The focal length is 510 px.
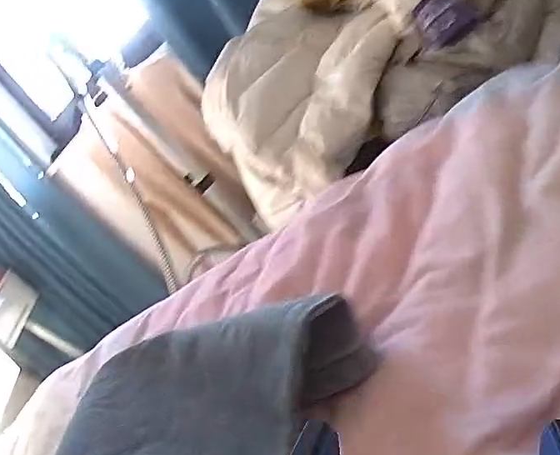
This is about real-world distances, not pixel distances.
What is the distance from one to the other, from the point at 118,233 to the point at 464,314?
64.17 inches

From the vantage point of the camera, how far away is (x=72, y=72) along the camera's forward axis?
1.158 m

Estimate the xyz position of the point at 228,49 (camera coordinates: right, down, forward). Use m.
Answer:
(-0.126, -0.374, 1.041)

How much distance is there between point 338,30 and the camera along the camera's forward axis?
94.9 cm

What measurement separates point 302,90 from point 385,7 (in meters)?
0.212

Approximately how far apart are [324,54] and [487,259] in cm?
71.7

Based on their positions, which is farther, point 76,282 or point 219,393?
point 76,282

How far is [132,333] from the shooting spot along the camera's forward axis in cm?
49.5

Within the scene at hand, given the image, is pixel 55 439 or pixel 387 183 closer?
pixel 387 183

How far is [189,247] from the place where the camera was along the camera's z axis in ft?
5.140

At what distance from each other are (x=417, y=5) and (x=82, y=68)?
0.796 metres

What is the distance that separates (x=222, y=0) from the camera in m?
1.217

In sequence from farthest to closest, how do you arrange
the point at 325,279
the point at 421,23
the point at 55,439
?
the point at 421,23
the point at 55,439
the point at 325,279

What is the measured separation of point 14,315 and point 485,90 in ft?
5.487

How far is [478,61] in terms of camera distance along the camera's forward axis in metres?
0.721

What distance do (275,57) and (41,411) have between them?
737 mm

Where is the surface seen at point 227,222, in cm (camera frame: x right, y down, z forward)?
(-13.3, -1.5, 129.5)

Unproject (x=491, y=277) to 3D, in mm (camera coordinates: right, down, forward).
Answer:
(109, 25, 248)

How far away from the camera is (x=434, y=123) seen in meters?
0.384

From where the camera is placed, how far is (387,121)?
31.98 inches

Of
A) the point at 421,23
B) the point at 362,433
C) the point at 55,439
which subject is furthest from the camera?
the point at 421,23

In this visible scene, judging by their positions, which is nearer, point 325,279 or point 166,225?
point 325,279

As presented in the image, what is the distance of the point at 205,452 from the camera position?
29.0 centimetres
